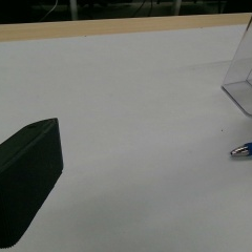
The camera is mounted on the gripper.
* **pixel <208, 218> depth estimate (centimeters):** 16
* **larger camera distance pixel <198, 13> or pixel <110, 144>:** pixel <198, 13>
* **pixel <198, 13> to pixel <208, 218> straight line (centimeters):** 212
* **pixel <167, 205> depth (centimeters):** 17
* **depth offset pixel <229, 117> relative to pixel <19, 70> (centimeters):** -4
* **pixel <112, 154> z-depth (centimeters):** 20
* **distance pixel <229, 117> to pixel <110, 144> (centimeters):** 13
